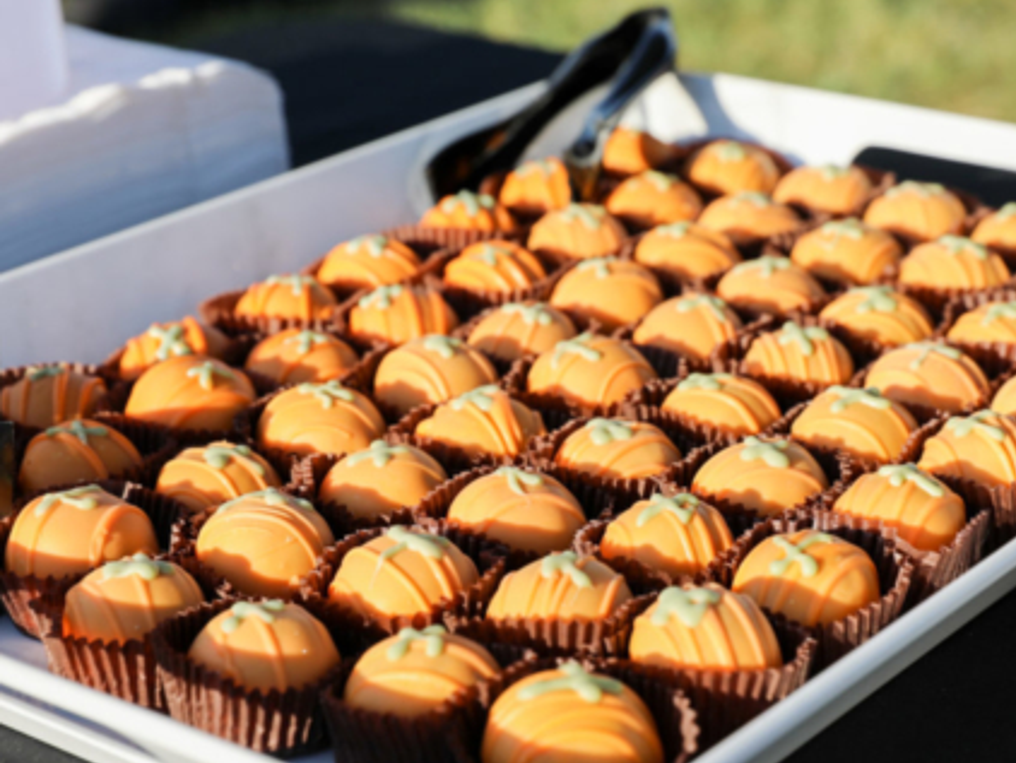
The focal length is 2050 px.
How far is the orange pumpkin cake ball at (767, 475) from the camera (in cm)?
50.5
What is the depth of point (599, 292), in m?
0.624
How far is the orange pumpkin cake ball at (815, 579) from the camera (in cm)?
45.7
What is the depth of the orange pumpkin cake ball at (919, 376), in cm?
55.6
